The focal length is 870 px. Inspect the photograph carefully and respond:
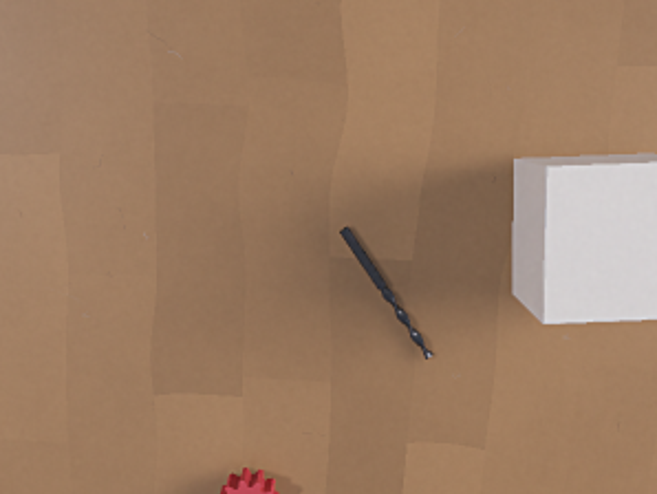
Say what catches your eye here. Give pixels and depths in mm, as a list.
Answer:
- block (607, 237): 239 mm
- gear (245, 492): 284 mm

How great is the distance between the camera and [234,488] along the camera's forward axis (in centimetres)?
28.5

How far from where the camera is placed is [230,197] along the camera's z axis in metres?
0.282

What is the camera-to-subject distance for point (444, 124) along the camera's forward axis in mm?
278

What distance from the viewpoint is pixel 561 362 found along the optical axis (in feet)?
0.949

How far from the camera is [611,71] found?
0.275 metres

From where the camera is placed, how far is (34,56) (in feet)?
0.905

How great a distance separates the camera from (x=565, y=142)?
27.9cm

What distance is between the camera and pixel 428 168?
0.919ft
